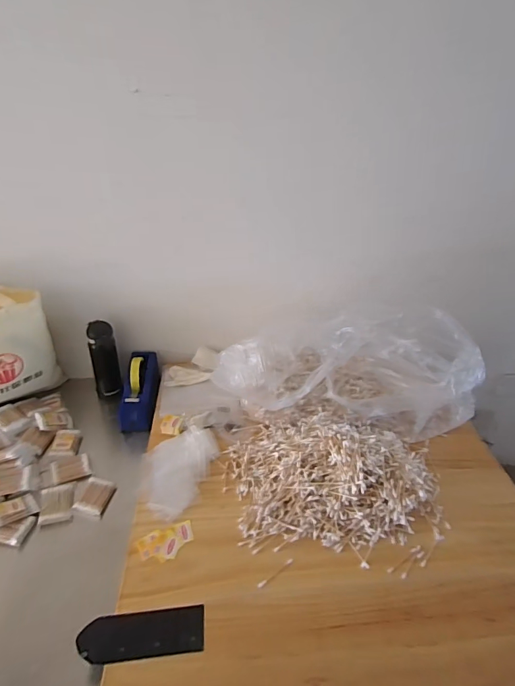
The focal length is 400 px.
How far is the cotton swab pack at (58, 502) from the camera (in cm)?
79.1
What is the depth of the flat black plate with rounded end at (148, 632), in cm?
57.2
